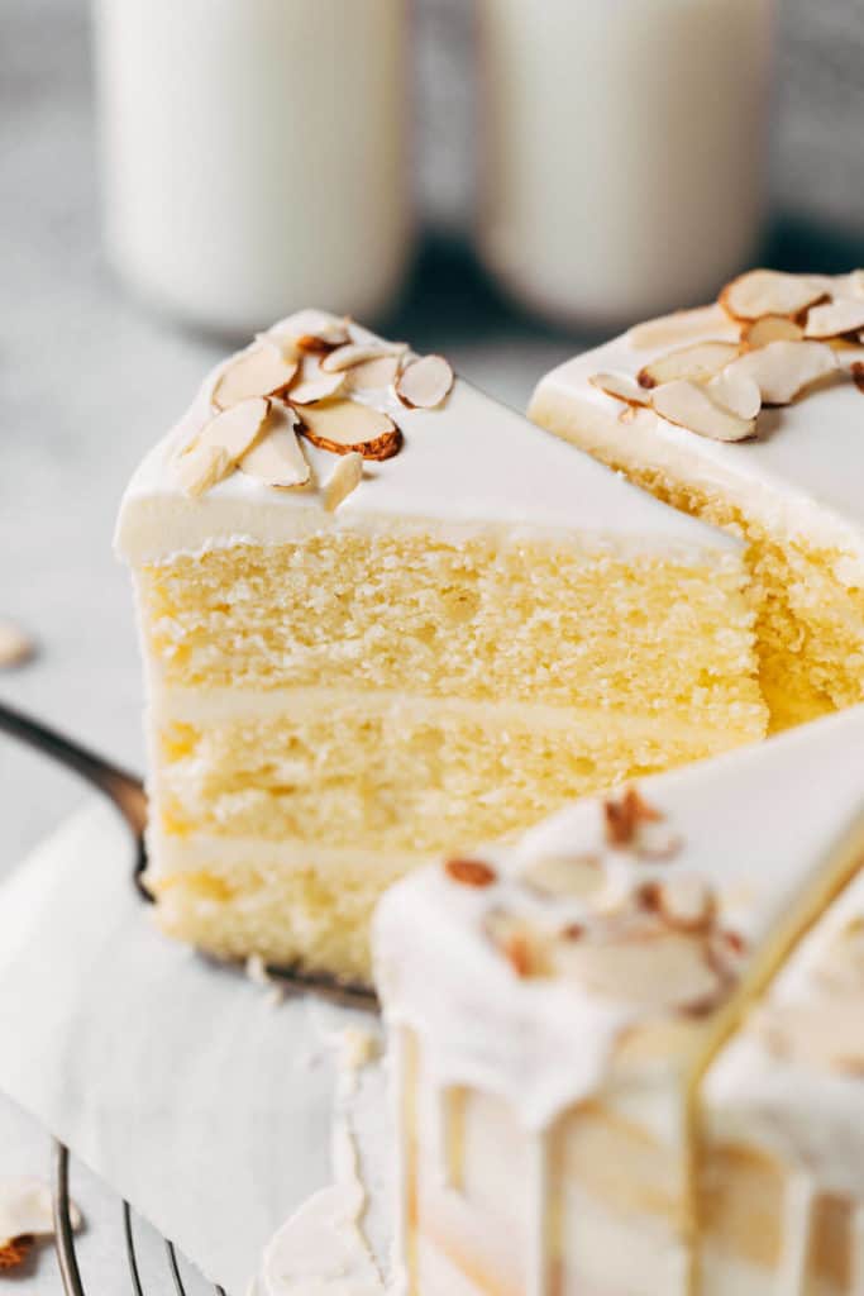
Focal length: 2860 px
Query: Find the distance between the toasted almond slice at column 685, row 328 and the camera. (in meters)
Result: 0.478 m.
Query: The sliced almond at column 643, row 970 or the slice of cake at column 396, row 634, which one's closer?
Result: The sliced almond.
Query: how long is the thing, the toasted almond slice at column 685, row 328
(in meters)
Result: 0.018 m.
